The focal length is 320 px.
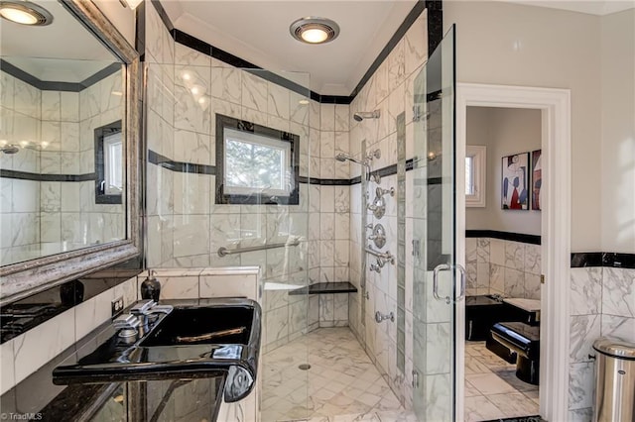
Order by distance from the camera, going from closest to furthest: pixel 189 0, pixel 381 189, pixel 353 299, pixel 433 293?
pixel 433 293 < pixel 189 0 < pixel 381 189 < pixel 353 299

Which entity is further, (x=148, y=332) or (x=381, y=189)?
(x=381, y=189)

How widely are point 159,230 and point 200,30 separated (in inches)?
63.2

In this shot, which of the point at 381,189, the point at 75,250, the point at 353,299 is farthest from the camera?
the point at 353,299

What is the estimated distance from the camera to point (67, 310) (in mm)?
1029

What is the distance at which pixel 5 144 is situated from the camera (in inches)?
31.9

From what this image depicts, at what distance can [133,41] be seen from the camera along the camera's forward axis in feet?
5.21

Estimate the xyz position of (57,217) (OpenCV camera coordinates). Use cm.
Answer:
(-81, 2, 102)

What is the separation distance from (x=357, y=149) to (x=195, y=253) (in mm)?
2036

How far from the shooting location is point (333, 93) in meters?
3.85

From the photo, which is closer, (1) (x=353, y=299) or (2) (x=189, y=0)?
(2) (x=189, y=0)

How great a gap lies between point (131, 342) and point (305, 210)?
71.5 inches

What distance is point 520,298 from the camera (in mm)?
3215

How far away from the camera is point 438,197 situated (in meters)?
1.73

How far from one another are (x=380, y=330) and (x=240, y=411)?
1724 millimetres

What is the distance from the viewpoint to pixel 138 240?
1.63 metres

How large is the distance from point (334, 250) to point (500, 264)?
73.7 inches

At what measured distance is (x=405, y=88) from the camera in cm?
229

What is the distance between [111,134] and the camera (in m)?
1.36

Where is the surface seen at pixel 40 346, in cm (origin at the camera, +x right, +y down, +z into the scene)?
(-77, 38, 90)

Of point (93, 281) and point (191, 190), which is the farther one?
point (191, 190)

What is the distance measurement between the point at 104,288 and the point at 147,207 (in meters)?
0.65

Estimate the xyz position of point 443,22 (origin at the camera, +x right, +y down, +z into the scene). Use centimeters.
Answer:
(75, -113, 194)
